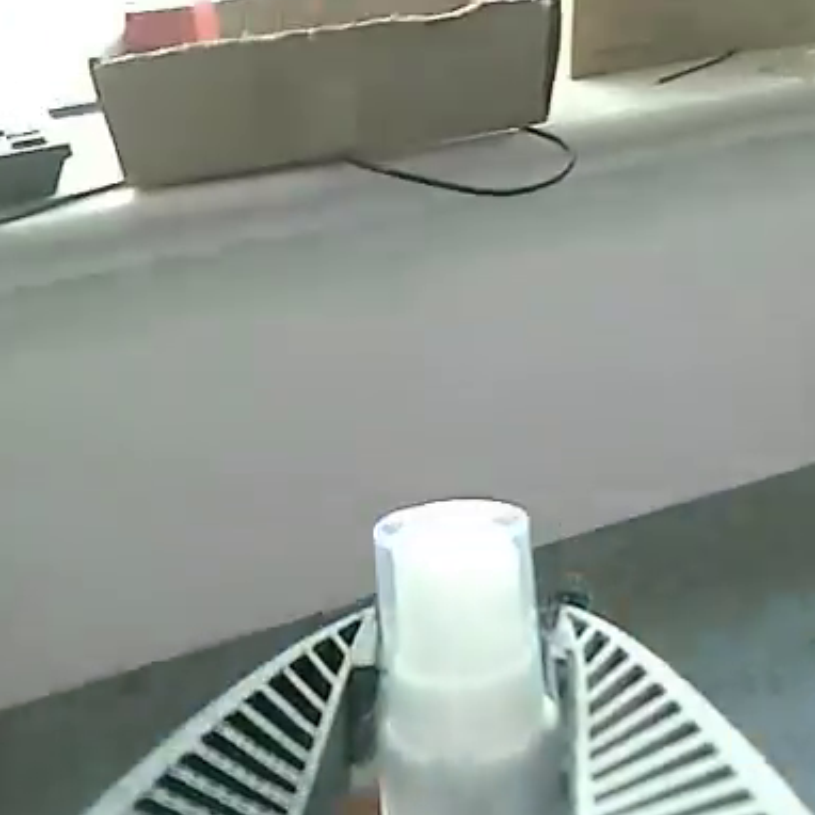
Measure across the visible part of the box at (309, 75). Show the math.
Physical span ≈ 18.0 cm
Edge pixels: (100, 104), (557, 42)
Span in the image = √((557 − 100)² + (104 − 42)²) = 461 px
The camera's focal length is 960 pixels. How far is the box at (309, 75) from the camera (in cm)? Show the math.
Distance = focal length × physical span / span in the image = 960 × 18.0 / 461 = 37.5 cm
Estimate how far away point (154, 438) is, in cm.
48.3
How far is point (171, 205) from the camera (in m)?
0.40
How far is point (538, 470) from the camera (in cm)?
57.5
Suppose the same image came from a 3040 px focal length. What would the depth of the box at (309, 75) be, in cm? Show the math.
Distance = focal length × physical span / span in the image = 3040 × 18.0 / 461 = 118.7 cm
